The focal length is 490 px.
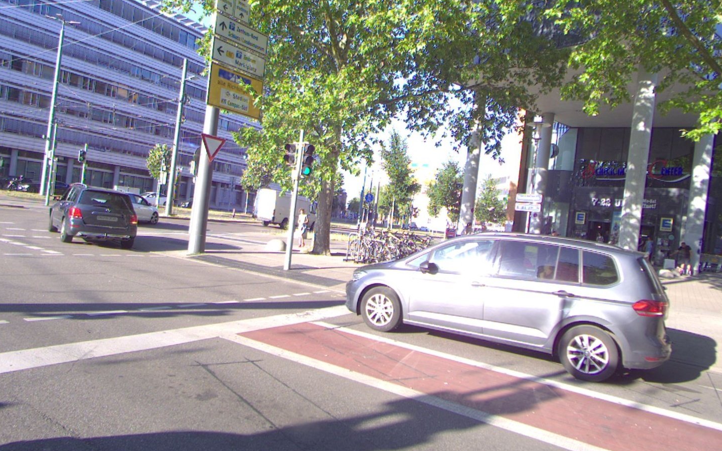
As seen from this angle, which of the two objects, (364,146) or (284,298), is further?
(364,146)

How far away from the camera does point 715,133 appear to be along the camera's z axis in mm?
10824

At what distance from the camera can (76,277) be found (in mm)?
8532

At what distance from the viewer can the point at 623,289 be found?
5.91 meters

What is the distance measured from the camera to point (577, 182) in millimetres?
38372

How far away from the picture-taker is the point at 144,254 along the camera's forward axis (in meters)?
13.5

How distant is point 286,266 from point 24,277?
604 centimetres

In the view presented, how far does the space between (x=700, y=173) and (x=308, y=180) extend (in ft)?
77.0

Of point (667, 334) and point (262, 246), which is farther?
point (262, 246)

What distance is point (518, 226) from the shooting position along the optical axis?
40326 mm

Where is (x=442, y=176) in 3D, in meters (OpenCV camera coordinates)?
(7.34, -4.28, 45.08)

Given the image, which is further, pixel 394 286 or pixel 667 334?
pixel 394 286

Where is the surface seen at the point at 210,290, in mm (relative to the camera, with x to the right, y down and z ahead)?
(-2805, 1163, 9111)

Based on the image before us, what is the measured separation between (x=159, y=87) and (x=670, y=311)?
233ft

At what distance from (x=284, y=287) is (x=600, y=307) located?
6.41 metres

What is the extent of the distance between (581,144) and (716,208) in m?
9.50

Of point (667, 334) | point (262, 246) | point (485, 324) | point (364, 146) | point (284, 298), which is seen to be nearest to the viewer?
point (667, 334)

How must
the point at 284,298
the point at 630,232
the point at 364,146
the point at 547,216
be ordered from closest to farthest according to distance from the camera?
the point at 284,298 → the point at 364,146 → the point at 630,232 → the point at 547,216

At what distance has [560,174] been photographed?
128 feet

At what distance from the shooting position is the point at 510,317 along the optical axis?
644 centimetres

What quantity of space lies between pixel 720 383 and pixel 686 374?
1.22ft

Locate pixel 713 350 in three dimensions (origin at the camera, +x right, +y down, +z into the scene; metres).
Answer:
(5.95, 2.03, 8.61)

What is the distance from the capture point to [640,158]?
902 inches
